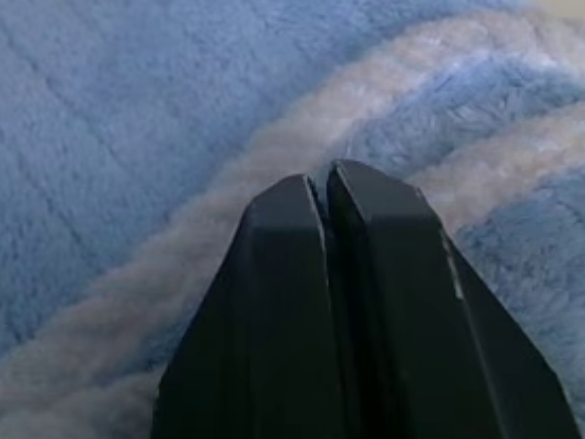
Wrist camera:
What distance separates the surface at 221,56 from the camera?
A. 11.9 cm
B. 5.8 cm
A
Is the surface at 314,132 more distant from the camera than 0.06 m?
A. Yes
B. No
A
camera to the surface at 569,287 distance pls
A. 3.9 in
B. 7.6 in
A
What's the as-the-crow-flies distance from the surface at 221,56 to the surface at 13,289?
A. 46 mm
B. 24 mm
A
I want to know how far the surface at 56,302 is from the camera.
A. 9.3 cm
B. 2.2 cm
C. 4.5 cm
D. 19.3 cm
A
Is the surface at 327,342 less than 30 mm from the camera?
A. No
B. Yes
A
